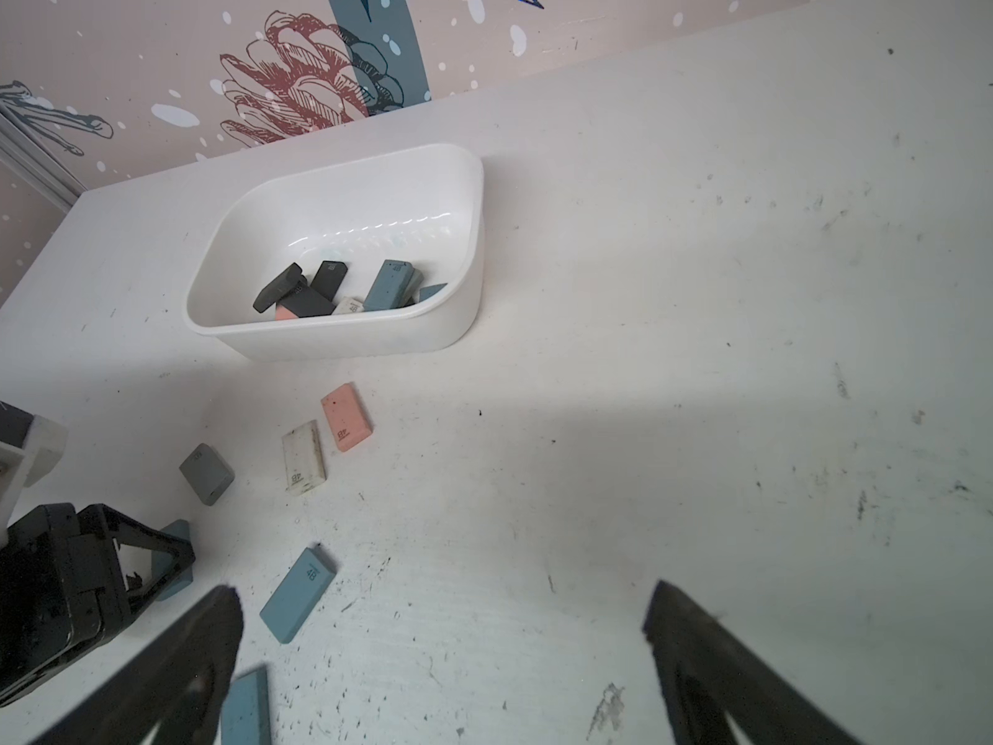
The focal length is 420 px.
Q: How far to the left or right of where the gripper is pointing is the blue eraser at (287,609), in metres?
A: left 0.095 metres
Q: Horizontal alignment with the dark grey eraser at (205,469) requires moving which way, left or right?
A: left
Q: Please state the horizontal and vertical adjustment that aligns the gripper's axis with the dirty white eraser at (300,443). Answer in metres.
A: left 0.106 metres, then down 0.096 metres
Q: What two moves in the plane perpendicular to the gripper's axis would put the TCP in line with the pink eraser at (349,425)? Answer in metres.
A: left 0.068 metres, then down 0.082 metres
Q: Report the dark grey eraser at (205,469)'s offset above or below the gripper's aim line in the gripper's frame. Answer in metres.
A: down 0.122 metres
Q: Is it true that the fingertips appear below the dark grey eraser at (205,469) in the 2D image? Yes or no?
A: yes
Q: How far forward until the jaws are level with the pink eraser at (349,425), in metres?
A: approx. 0.191 metres
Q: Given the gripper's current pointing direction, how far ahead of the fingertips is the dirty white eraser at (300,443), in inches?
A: approx. 7.5 inches
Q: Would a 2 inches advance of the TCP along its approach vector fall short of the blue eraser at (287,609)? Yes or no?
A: yes
